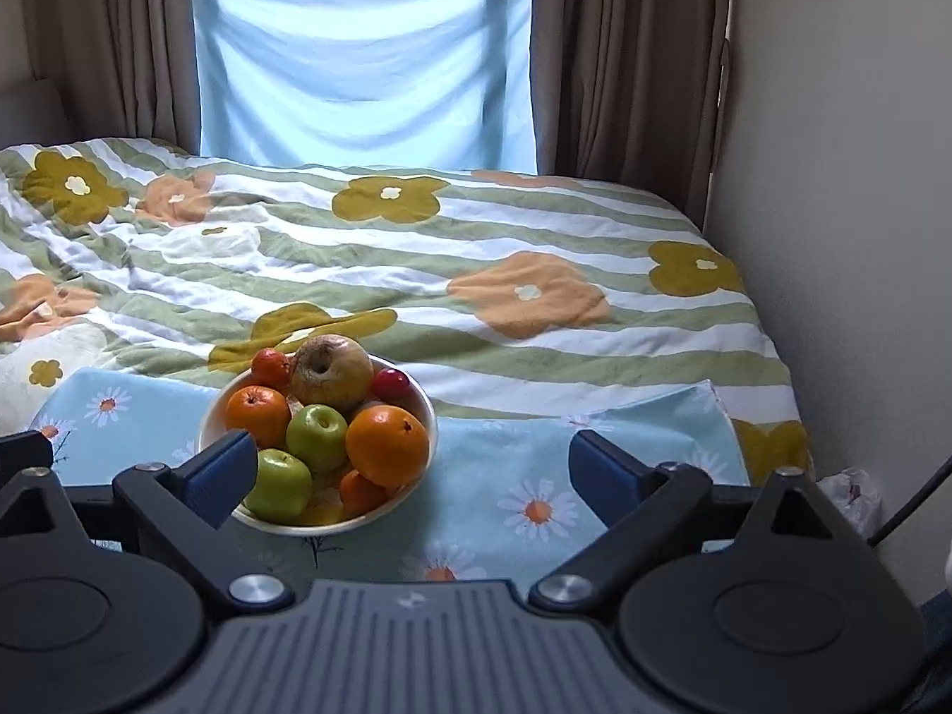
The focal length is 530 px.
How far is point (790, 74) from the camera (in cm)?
83.5
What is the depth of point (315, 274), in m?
1.004
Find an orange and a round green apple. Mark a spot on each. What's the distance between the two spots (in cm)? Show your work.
Orange: at (385, 443), depth ~ 35.5 cm
Round green apple: at (283, 487), depth ~ 34.9 cm
Offset across the image ~ 8.0 cm
Depth offset = 35.5 - 34.9 = 0.6 cm
Distance = sqrt(offset across the image**2 + depth offset**2) = sqrt(8.0**2 + 0.6**2) = 8.0 cm
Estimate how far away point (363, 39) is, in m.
1.456
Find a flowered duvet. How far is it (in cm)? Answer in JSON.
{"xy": [522, 296], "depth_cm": 91.4}
